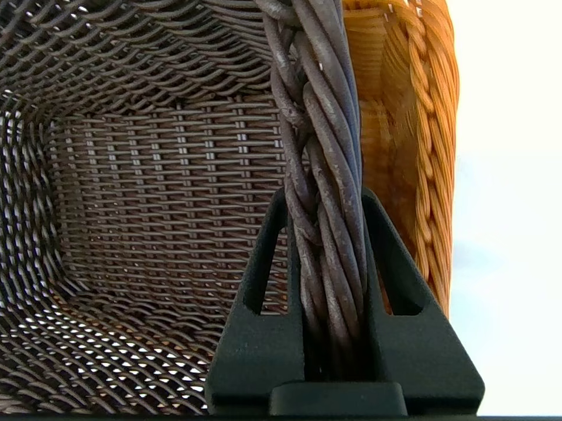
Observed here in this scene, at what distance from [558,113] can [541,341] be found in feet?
0.470

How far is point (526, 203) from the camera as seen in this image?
23.3cm

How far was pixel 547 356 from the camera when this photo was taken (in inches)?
9.40

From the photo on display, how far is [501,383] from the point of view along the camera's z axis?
254 mm

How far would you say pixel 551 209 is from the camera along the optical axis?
0.746 ft

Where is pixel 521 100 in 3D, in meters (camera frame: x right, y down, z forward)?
(0.147, -0.067, 0.227)

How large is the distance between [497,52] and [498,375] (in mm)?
213

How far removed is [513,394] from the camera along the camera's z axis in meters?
0.251

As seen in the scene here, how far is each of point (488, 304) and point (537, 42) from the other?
16.6 centimetres

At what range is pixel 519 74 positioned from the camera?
22.6cm

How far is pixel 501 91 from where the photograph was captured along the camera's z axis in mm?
232

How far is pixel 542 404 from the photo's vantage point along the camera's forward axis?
0.798 ft

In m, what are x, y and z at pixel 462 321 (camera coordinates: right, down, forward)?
(0.127, 0.078, 0.261)

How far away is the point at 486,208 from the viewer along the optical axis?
24.5 cm

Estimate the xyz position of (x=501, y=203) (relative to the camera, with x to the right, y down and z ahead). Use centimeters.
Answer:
(14.2, -0.5, 24.0)

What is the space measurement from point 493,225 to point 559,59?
0.104m

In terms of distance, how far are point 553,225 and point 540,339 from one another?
7.5 centimetres

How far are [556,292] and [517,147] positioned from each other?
0.094m
